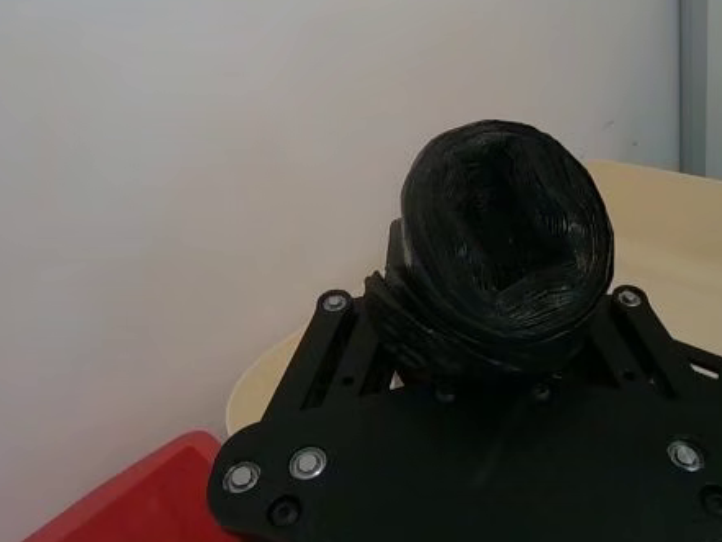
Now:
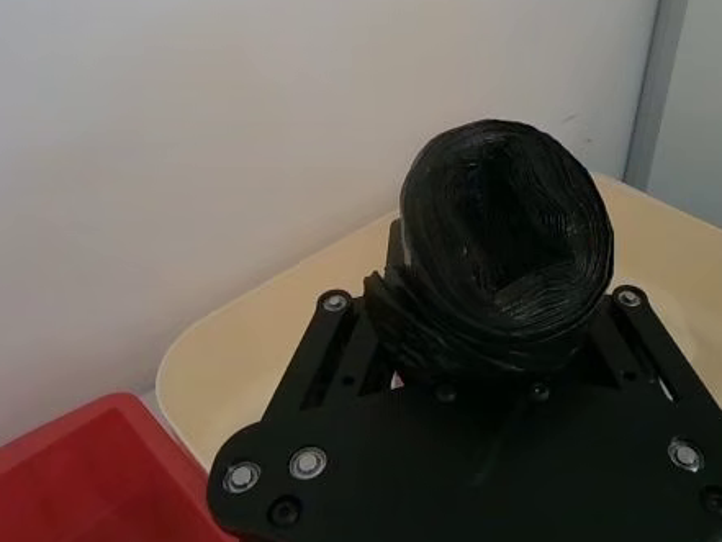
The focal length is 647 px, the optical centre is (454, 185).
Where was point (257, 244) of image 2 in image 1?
[313, 282]
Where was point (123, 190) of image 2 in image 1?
[176, 239]
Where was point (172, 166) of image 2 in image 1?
[219, 211]
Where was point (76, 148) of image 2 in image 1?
[126, 202]
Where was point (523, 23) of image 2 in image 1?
[540, 33]
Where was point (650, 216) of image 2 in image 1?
[704, 197]
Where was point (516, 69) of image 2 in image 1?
[543, 79]
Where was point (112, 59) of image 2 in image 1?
[148, 115]
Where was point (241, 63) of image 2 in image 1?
[269, 104]
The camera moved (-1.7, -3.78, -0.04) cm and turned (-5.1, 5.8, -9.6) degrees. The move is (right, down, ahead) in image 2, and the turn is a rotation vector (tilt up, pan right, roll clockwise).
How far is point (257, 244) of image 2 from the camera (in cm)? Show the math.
In image 1: (313, 282)
Lens distortion: small
Without the rotation = (313, 282) rotated by (5.1, -5.8, 9.6) degrees = (234, 195)
Disparity in y = 195 − 244 = -49 px
Pixels from centre = 195 − 185 = 10 px
Depth = (focal length × move down − pixels from centre × move ahead) / disparity = (647 × (-3.78) − 10 × (-0.04)) / (-49) = (-2445.66 − (-0.4)) / (-49) = -2445.26 / (-49) = 49.9 cm
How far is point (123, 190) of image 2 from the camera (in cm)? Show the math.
In image 1: (176, 239)
Lens distortion: small
Without the rotation = (176, 239) rotated by (5.1, -5.8, 9.6) degrees = (94, 128)
Disparity in y = 128 − 190 = -62 px
Pixels from centre = 128 − 185 = -57 px
Depth = (focal length × move down − pixels from centre × move ahead) / disparity = (647 × (-3.78) − (-57) × (-0.04)) / (-62) = (-2445.66 − 2.28) / (-62) = -2447.94 / (-62) = 39.5 cm
